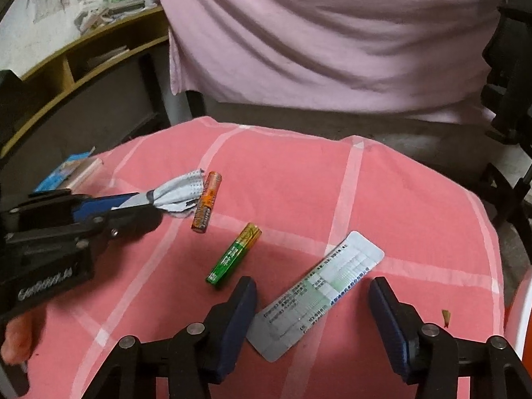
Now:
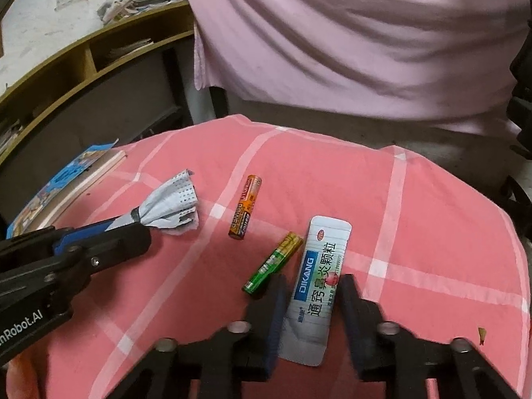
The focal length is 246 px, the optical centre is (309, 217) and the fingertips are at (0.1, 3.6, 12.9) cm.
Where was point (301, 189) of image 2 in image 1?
[259, 182]
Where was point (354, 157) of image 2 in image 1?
[311, 149]
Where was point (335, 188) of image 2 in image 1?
[291, 179]
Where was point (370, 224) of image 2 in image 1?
[325, 211]
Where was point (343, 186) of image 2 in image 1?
[299, 177]
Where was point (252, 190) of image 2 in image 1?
[212, 186]
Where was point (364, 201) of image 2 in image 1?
[319, 189]
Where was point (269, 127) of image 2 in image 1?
[233, 126]
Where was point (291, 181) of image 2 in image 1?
[250, 175]
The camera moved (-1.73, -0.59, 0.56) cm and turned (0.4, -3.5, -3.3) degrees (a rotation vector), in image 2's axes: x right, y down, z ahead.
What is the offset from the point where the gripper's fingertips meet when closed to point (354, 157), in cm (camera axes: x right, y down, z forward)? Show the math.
Match in image 1: (311, 149)
Lens distortion: small
Corrected for the turn = (311, 149) rotated by (-0.4, 3.5, 3.3) degrees = (330, 151)
Parallax in x = 330 - 354 = -24 px
Pixels from centre = 330 - 309 = 21 px
Depth = (focal length · move right - pixels from centre · move ahead) / parallax = (246 · (-1.73) - 21 · 0.56) / (-24) = (-425.58 - 11.76) / (-24) = -437.34 / (-24) = 18.2 cm
Right of the camera ≈ 3.4 cm
Down from the camera ≈ -4.6 cm
From the fingertips = (right, down, depth) - fingertips = (3.4, -4.6, 18.2) - (0.1, 3.6, 12.9) = (3.3, -8.2, 5.3) cm
Would closing now pinch that exact spot? no
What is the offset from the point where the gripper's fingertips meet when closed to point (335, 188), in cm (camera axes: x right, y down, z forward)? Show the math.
Match in image 1: (291, 179)
Lens distortion: small
Corrected for the turn = (291, 179) rotated by (-0.4, 3.5, 3.3) degrees = (308, 180)
Parallax in x = 308 - 335 = -27 px
Pixels from centre = 308 - 309 = -1 px
Depth = (focal length · move right - pixels from centre · move ahead) / parallax = (246 · (-1.73) - (-1) · 0.56) / (-27) = (-425.58 - (-0.56)) / (-27) = -425.02 / (-27) = 15.7 cm
Right of the camera = (x - centre x) · depth / focal length = (335 - 309) · 15.7 / 246 = 1.7 cm
Down from the camera = (y - centre y) · depth / focal length = (188 - 217) · 15.7 / 246 = -1.9 cm
From the fingertips = (right, down, depth) - fingertips = (1.7, -1.9, 15.7) - (0.1, 3.6, 12.9) = (1.6, -5.5, 2.8) cm
Would closing now pinch that exact spot? no
